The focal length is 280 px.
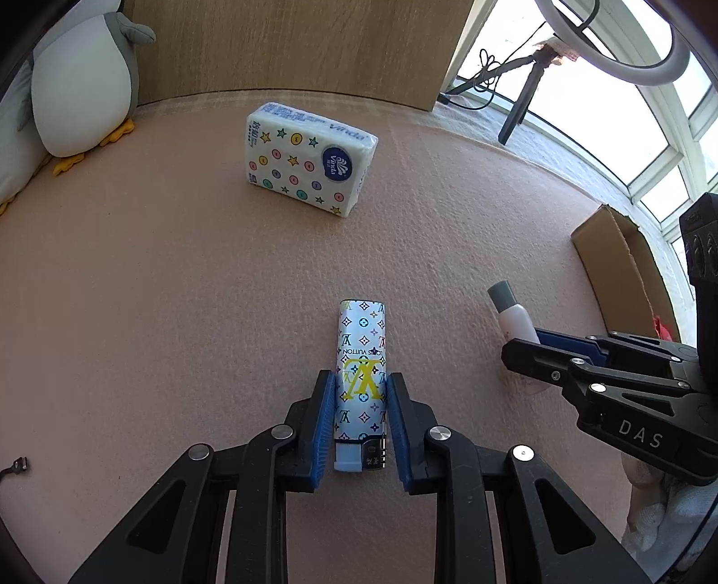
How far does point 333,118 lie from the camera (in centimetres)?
23.2

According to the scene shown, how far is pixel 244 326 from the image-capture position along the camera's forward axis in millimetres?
129

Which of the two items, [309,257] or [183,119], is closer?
[309,257]

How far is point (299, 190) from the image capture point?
160mm

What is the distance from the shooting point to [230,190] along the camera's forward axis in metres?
0.163

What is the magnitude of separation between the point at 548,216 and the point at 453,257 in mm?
180

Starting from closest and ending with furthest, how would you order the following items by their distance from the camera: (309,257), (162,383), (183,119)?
(162,383), (309,257), (183,119)

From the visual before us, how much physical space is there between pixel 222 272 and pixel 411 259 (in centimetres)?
11.2

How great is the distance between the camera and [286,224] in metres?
0.161

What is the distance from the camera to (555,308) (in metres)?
0.192

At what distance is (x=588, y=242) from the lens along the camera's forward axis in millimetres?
227

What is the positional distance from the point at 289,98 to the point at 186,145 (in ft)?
0.407

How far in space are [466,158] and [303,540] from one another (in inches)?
13.22

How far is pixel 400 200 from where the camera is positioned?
0.194 m

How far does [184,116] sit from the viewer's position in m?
0.194

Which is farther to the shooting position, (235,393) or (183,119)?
(183,119)

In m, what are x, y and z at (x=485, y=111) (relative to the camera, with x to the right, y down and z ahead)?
(0.216, -0.316, 0.371)

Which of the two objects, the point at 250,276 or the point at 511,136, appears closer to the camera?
the point at 250,276

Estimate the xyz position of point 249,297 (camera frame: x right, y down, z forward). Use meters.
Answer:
(-0.057, 0.002, 0.136)

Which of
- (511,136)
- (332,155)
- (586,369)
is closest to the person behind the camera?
(586,369)

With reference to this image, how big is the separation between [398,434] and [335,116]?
10.63 inches

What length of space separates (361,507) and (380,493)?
0.040 ft

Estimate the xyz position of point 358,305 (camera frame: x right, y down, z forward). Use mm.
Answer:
(0, 6, 131)
